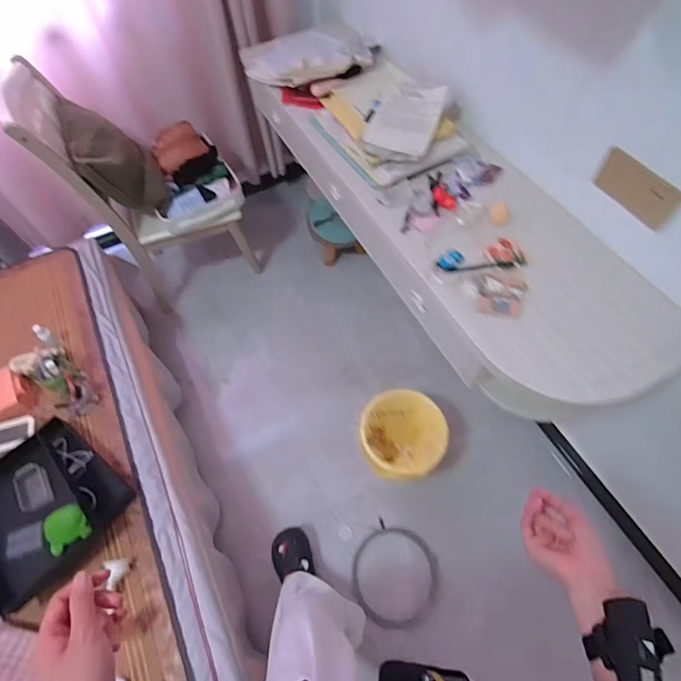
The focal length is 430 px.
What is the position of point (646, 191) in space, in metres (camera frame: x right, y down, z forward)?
(0.602, -0.294, 0.849)

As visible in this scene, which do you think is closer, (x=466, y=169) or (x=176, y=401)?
(x=466, y=169)

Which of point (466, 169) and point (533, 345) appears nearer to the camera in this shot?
point (533, 345)

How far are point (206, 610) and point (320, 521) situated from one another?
1.721 ft

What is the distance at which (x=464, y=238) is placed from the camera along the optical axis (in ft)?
3.25

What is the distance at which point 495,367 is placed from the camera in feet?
2.83

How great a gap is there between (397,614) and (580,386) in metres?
0.92

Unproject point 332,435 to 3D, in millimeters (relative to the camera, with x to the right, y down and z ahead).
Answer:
(-27, 330, 1529)

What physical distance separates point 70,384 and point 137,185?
0.66 metres

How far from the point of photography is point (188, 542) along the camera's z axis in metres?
1.03

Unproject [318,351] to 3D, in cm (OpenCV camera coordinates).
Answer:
(-8.9, 4.2, 177.0)

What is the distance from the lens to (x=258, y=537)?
149.6cm

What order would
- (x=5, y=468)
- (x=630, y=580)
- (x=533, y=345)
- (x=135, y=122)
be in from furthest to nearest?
1. (x=135, y=122)
2. (x=630, y=580)
3. (x=5, y=468)
4. (x=533, y=345)

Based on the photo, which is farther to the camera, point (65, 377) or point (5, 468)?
point (65, 377)

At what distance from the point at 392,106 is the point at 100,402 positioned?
1116 millimetres

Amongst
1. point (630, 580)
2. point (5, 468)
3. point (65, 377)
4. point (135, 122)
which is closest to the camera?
point (5, 468)

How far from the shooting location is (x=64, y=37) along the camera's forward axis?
4.413ft

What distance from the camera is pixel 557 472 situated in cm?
144.2

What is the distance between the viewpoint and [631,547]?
1.34 meters

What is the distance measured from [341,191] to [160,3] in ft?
3.10

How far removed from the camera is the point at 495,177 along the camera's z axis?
109.3 centimetres

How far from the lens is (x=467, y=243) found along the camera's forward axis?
3.230 feet

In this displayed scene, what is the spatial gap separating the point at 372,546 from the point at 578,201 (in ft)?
3.66
